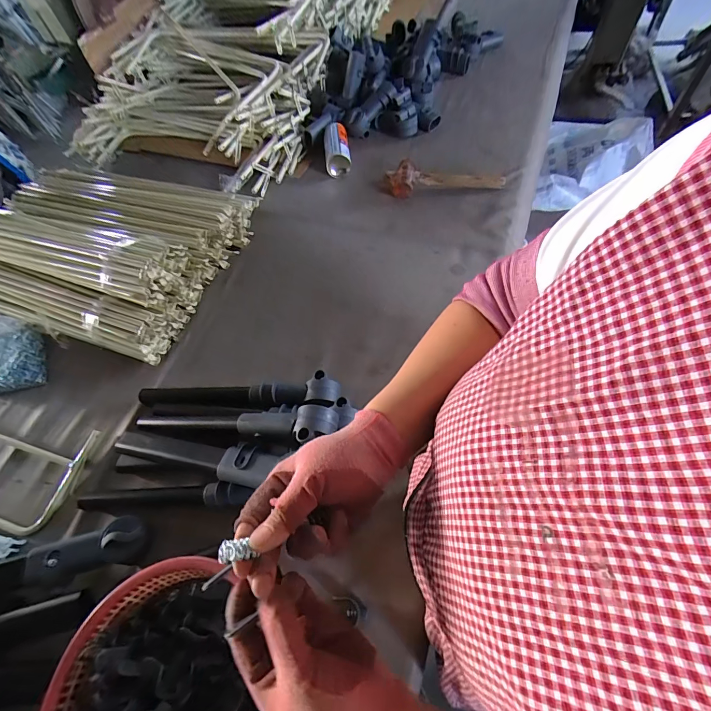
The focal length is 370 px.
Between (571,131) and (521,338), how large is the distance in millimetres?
2278

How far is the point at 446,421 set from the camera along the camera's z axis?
283 millimetres

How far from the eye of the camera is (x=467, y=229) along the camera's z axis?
846 millimetres

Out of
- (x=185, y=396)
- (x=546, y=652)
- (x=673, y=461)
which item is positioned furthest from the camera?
(x=185, y=396)

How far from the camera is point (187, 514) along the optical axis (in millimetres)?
635

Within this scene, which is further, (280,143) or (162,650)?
(280,143)

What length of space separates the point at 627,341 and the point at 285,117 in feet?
3.860

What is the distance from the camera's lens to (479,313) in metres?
0.340

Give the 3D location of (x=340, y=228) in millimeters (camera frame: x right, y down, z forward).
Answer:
(-37, -316, 916)

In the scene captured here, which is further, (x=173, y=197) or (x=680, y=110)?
(x=680, y=110)

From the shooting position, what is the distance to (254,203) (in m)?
0.978

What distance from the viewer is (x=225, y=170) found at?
3.404 feet

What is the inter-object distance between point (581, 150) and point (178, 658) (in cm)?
243.4

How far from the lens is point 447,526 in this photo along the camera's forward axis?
0.818 feet

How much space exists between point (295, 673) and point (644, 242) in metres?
0.322

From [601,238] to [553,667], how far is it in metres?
0.212

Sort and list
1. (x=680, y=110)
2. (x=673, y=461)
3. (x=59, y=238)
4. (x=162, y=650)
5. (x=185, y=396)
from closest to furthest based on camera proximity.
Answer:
(x=673, y=461), (x=162, y=650), (x=185, y=396), (x=59, y=238), (x=680, y=110)

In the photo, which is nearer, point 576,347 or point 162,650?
point 576,347

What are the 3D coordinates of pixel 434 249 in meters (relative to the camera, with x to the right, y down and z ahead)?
(0.178, -0.241, 0.838)

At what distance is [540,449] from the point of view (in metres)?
0.197

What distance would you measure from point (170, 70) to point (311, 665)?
178.9 centimetres

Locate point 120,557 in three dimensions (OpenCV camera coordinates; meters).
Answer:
(-0.362, 0.312, 0.568)

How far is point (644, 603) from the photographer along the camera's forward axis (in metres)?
0.151
